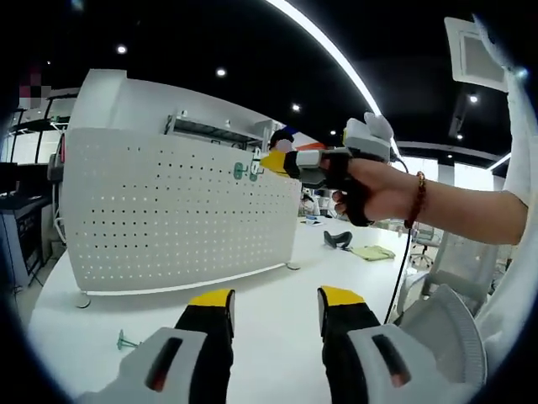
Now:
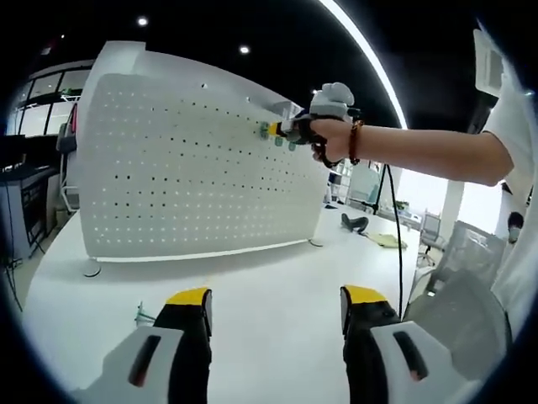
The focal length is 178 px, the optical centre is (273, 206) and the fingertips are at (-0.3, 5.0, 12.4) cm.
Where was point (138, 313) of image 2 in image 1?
[120, 339]
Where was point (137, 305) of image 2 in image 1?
[119, 332]
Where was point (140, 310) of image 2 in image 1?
[122, 336]
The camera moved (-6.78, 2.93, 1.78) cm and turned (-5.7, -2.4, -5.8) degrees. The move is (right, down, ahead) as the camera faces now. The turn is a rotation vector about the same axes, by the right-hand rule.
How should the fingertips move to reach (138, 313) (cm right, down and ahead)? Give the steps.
Same point in image 1: (120, 339)
Lens distortion: too large to triangulate
Depth by eye ≈ 15.8 cm
Right of the camera ≈ -18.7 cm
Down from the camera ≈ 14.9 cm
From the fingertips = (right, down, depth) - fingertips = (-18.7, 14.9, 15.8) - (-0.3, 5.0, 12.4) = (-18.4, 9.9, 3.4) cm
Between the fingers? no
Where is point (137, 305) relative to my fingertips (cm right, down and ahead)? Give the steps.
Same point in image 1: (119, 332)
Lens distortion: too large to triangulate
Depth by eye ≈ 18.6 cm
Right of the camera ≈ -21.4 cm
Down from the camera ≈ 15.7 cm
From the fingertips = (right, down, depth) - fingertips = (-21.4, 15.7, 18.6) - (-0.3, 5.0, 12.4) = (-21.1, 10.7, 6.2) cm
Between the fingers? no
